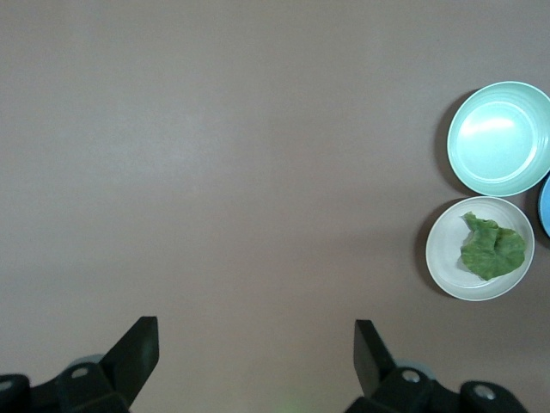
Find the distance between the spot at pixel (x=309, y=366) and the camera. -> ~670 millimeters.
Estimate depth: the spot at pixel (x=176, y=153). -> ~612 millimeters.
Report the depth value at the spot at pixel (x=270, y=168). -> ~614 millimeters.
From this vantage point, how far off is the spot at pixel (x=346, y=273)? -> ~641 millimeters.
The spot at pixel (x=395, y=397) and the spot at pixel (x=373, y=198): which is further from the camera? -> The spot at pixel (x=373, y=198).
